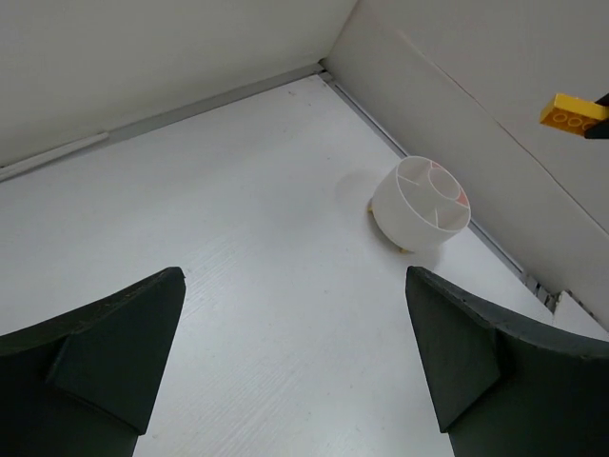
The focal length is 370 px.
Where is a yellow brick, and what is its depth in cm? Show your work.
Pixel: (572, 114)
Opposite edges: (570, 131), (579, 99)
Apparent size = √((579 - 570)² + (131 - 99)²) = 33 px
Actual size ≈ 3.4 cm
Depth = focal length × actual size / apparent size = 370 × 3.4 / 33 = 38.1 cm
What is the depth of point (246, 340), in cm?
45.1
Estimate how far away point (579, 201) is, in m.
0.69
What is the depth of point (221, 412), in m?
0.40
